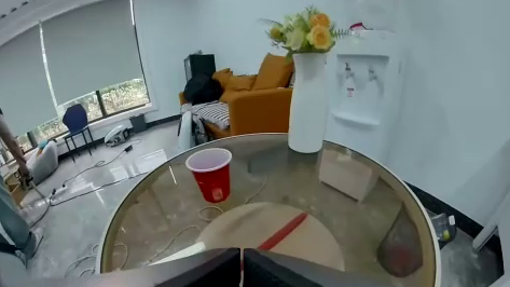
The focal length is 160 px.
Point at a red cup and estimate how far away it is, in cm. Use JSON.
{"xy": [209, 173], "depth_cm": 23.6}
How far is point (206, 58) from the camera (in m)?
2.196
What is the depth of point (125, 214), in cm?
28.1
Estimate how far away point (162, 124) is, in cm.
279.3
